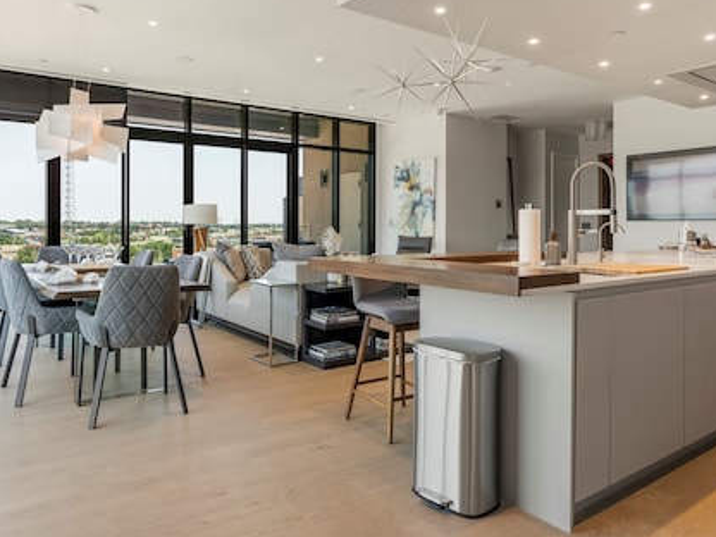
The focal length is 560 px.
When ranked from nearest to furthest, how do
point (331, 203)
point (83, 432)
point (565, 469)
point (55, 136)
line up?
point (565, 469) → point (83, 432) → point (55, 136) → point (331, 203)

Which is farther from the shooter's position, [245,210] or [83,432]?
[245,210]

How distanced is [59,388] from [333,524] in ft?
8.59

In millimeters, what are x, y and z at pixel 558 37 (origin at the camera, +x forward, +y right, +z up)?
(3415, 1230, 1429)

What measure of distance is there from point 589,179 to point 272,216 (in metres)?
6.35

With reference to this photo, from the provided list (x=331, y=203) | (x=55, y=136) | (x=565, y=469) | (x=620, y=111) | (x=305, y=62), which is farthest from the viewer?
(x=331, y=203)

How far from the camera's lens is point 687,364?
108 inches

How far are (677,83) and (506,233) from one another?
6.81m

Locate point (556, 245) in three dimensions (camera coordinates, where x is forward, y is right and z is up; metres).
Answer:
(2.61, 0.91, 0.11)

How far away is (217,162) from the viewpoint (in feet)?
28.3

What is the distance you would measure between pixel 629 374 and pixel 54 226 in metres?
7.05

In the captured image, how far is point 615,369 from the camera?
91.7 inches

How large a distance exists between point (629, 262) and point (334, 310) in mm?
2313

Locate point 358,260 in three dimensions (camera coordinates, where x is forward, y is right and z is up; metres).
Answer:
(2.57, 0.00, 0.04)

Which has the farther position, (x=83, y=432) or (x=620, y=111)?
(x=620, y=111)

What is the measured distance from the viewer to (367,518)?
2279 mm

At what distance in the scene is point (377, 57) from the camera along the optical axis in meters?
6.16

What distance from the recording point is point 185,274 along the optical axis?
4.87 metres

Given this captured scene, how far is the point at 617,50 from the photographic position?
12.0 feet

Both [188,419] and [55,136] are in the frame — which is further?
[55,136]

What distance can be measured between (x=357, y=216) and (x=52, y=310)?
285 inches

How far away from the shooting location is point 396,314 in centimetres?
309

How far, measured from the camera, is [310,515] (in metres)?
2.30
